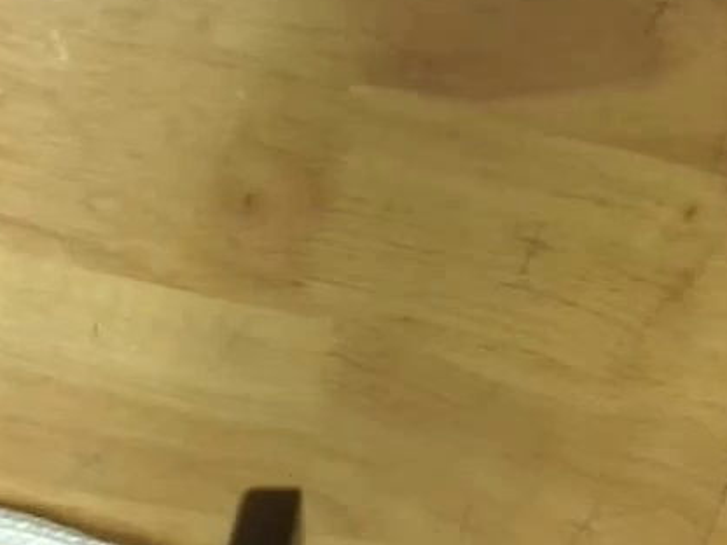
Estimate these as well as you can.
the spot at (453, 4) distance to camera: 0.39 m
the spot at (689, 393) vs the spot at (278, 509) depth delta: 0.29 m
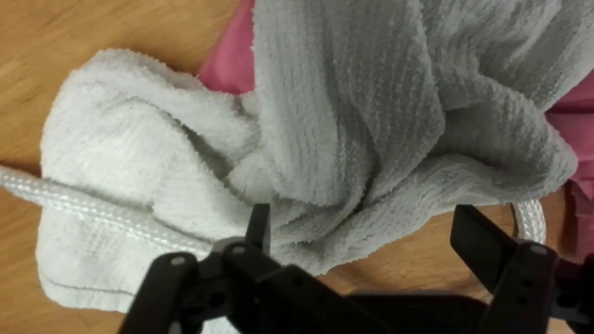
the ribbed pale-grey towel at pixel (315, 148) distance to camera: 0.16 m
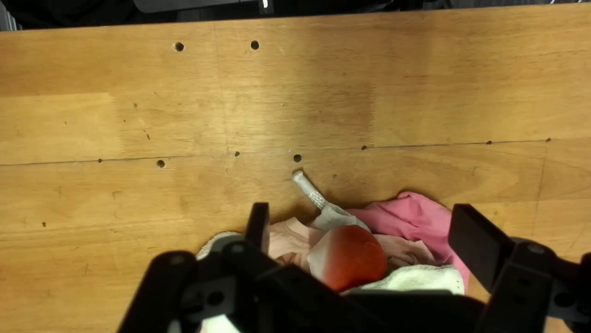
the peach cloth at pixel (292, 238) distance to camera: 0.37 m
